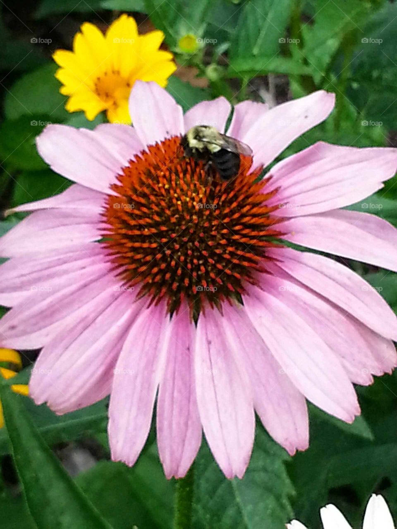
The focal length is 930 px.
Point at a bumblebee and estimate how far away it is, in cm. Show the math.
Position in the image: (215, 149)
Edges: (185, 134), (239, 162)
Size in the image = sqrt((239 - 185)**2 + (162 - 134)**2) = 61 px
Actual size ~ 1.4 cm
Depth = focal length * actual size / size in the image = 930 * 1.4 / 61 = 21.3 cm
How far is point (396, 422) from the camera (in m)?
0.259
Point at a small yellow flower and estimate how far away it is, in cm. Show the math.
Position in the image: (110, 67)
Edges: (61, 92), (163, 39)
Size in the image = sqrt((163 - 61)**2 + (92 - 39)**2) = 115 px
Actual size ~ 3.6 cm
Depth = focal length * actual size / size in the image = 930 * 3.6 / 115 = 29.1 cm
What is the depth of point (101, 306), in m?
0.207
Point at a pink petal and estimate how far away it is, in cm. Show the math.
Position in the image: (223, 396)
Edges: (209, 313), (237, 476)
Size in the image = sqrt((237 - 209)**2 + (476 - 313)**2) = 165 px
Actual size ~ 3.5 cm
Depth = focal length * actual size / size in the image = 930 * 3.5 / 165 = 19.7 cm
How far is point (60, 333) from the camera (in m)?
0.203
